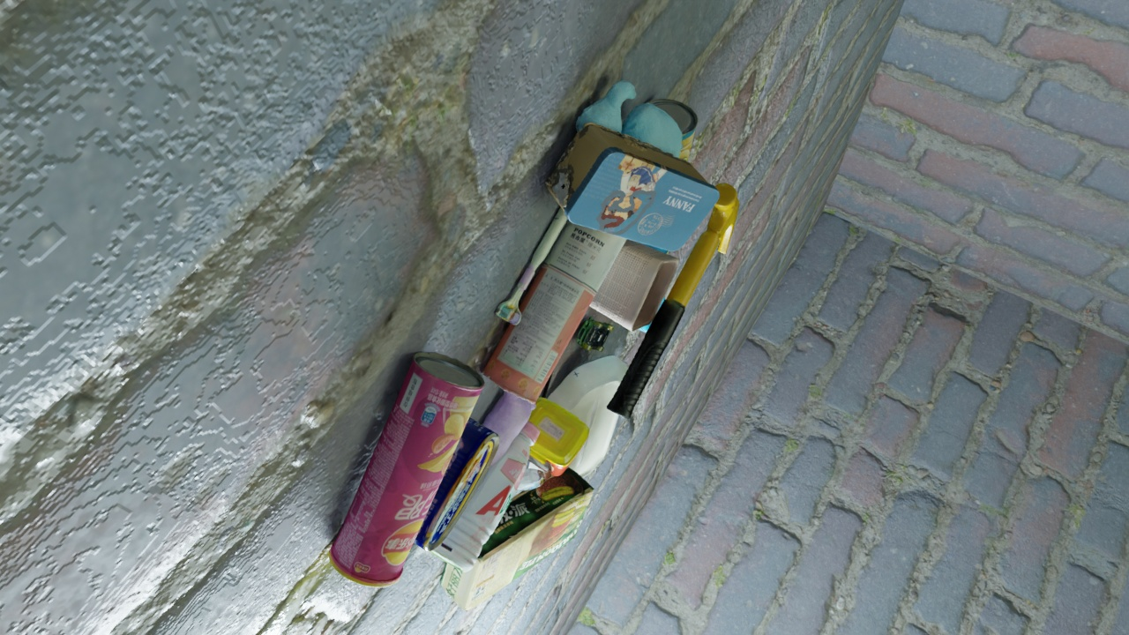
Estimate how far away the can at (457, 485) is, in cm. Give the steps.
Edge pixels: (486, 427), (430, 550)
True size across the view: about 14.8 cm
Size in pixels = sqrt((486 - 430)^2 + (550 - 427)^2) = 135 px
Focal length: about 810 px
Depth = focal length * true size / size in pixels = 810 * 14.8 / 135 = 88.8 cm
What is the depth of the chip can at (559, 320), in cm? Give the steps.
Edge pixels: (595, 230), (506, 392)
True size across the view: about 20.3 cm
Size in pixels = sqrt((595 - 506)^2 + (392 - 230)^2) = 185 px
Depth = focal length * true size / size in pixels = 810 * 20.3 / 185 = 88.9 cm
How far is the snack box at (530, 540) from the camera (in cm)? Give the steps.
Edge pixels: (444, 589), (590, 485)
True size across the view: about 25.9 cm
Size in pixels = sqrt((590 - 444)^2 + (589 - 485)^2) = 179 px
Depth = focal length * true size / size in pixels = 810 * 25.9 / 179 = 117.2 cm
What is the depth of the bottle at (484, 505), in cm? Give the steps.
Edge pixels: (538, 430), (447, 563)
True size across the view: about 20.1 cm
Size in pixels = sqrt((538 - 447)^2 + (563 - 430)^2) = 161 px
Depth = focal length * true size / size in pixels = 810 * 20.1 / 161 = 101.1 cm
